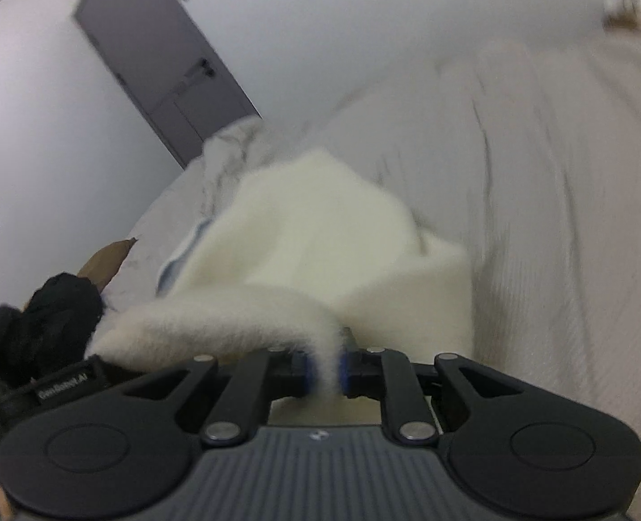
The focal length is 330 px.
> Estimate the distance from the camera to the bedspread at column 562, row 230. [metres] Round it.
0.2 meters
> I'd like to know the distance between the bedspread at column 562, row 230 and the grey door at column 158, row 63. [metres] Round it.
2.1 meters
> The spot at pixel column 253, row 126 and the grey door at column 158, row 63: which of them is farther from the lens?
the grey door at column 158, row 63
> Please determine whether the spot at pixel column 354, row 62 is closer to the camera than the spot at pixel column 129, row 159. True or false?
true
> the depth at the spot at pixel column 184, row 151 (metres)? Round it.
2.1 meters
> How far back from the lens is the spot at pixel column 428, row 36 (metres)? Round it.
1.0 meters
